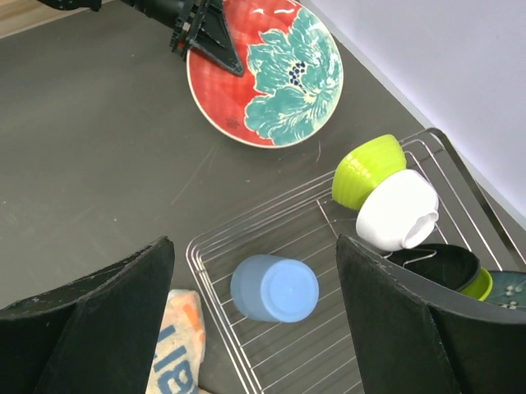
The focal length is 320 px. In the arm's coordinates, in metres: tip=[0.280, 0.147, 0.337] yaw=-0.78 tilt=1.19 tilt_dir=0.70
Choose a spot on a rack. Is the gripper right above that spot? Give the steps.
Rack: at (191, 250)
Where the gripper would land: (206, 281)
Offset right in the picture ≈ -0.024 m
Offset up in the picture ≈ 0.043 m
Picture right, in the arm's axes = (cos(yaw), sin(yaw)) = (cos(-0.78), sin(-0.78)) = (0.711, -0.703)
Picture up, in the arm's axes = (-sin(yaw), cos(yaw)) = (0.703, 0.711)
Move = offset right · picture right + offset up · picture up = -0.024 · (0.711, -0.703) + 0.043 · (0.703, 0.711) = (0.013, 0.047) m
New position = tip + move = (0.280, 0.147) + (0.013, 0.047) = (0.293, 0.194) m
Distance to move = √(0.013² + 0.047²) = 0.049 m
Lined up (within 0.02 m)? 0.049 ≥ 0.02, so no
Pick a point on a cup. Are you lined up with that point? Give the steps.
Cup: at (274, 288)
Where the gripper would land: (206, 281)
Offset right in the picture ≈ 0.055 m
Offset up in the picture ≈ -0.013 m
Picture right, in the arm's axes = (cos(yaw), sin(yaw)) = (cos(-0.78), sin(-0.78)) = (0.711, -0.703)
Picture up, in the arm's axes = (-sin(yaw), cos(yaw)) = (0.703, 0.711)
Move = offset right · picture right + offset up · picture up = 0.055 · (0.711, -0.703) + (-0.013) · (0.703, 0.711) = (0.030, -0.048) m
New position = tip + move = (0.280, 0.147) + (0.030, -0.048) = (0.310, 0.099) m
Distance to move = √(0.030² + (-0.048)²) = 0.057 m
Lined up (within 0.02 m)? 0.057 ≥ 0.02, so no
